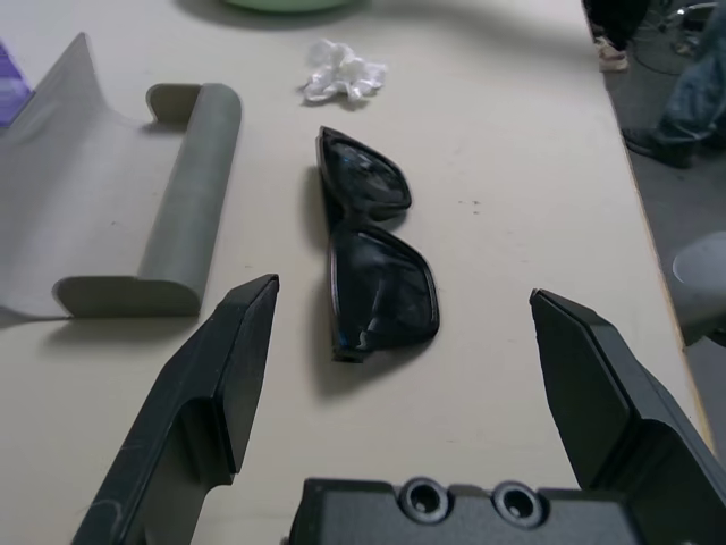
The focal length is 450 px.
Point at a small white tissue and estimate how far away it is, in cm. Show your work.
Pixel: (342, 73)
Endpoints: (314, 70), (383, 80)
Apparent size = sqrt((383 - 314)^2 + (80 - 70)^2) = 70 px
Real size: about 5.3 cm
Distance from the camera = focal length * real size / apparent size = 450 * 5.3 / 70 = 34.1 cm
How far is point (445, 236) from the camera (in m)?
0.234
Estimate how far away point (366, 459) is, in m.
0.163
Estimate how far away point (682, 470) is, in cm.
7.1
